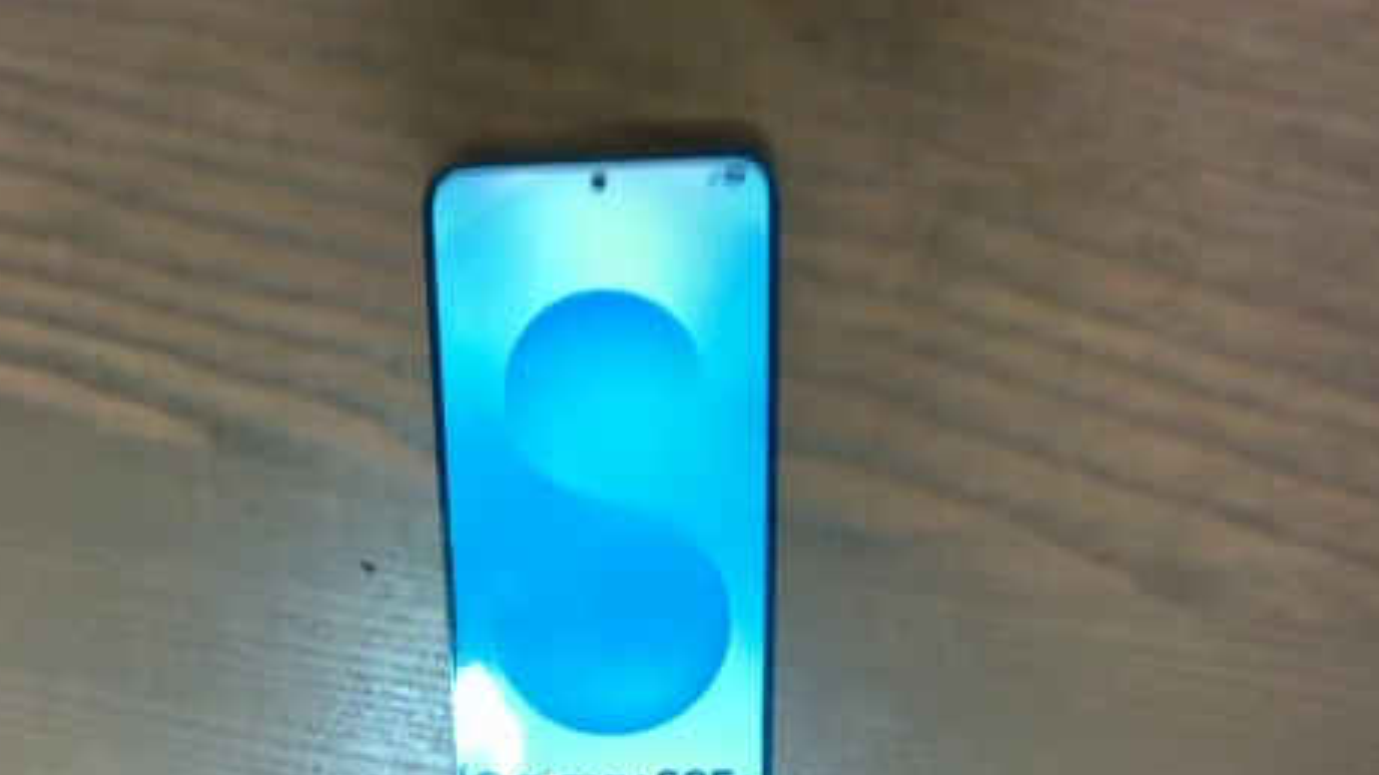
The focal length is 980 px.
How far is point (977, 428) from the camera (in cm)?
22.1
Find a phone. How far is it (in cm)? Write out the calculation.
Pixel: (602, 259)
Edge pixels: (443, 495), (773, 495)
Size in pixels = 773 - 443 = 330 px
Real size ~ 7.4 cm
Distance from the camera = focal length * real size / size in pixels = 980 * 7.4 / 330 = 22.0 cm
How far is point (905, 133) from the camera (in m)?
0.21
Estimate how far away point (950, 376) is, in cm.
21.9
